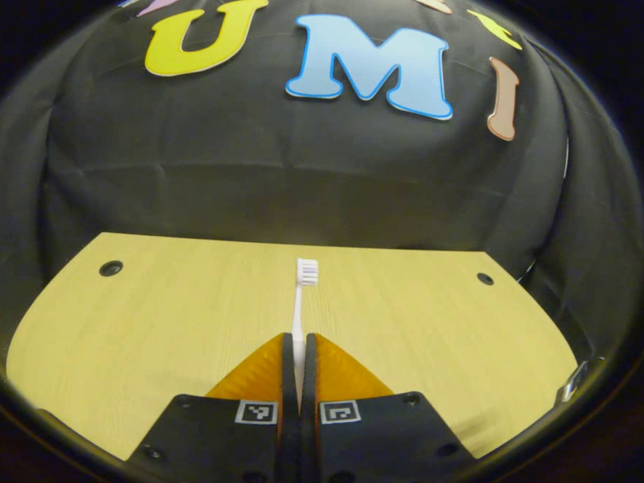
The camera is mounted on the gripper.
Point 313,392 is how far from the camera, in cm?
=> 8.2
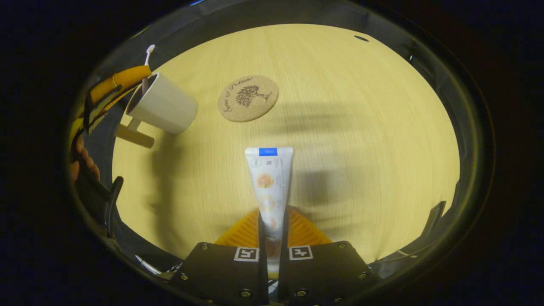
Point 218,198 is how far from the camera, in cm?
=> 15.7
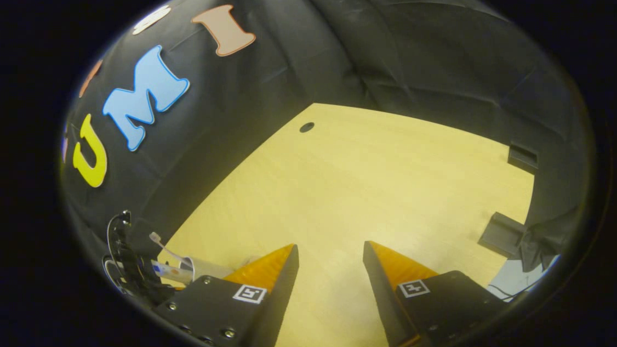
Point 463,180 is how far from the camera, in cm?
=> 19.6
